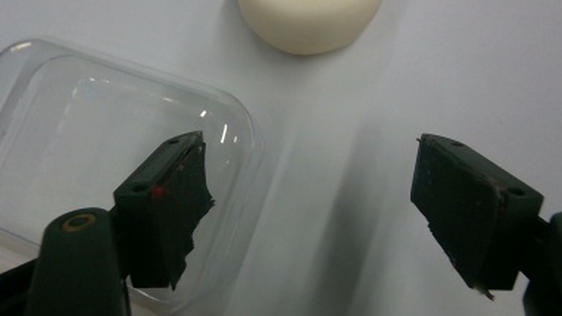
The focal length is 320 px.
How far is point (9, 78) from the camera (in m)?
0.172
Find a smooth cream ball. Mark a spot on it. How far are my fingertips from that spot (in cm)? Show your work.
Where the fingertips would meet: at (308, 165), depth ≈ 11.4 cm
Smooth cream ball: at (308, 6), depth ≈ 11.7 cm
Ahead = object depth - fingertip depth = 11.7 - 11.4 = 0.3 cm
Right of the fingertips ≈ 0.0 cm
Down from the fingertips ≈ -5.8 cm
Distance = sqrt(ahead^2 + right^2 + down^2) = sqrt(0.3^2 + 0.0^2 + (-5.8)^2) = 5.8 cm
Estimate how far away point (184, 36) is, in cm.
16.4
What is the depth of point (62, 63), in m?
0.170
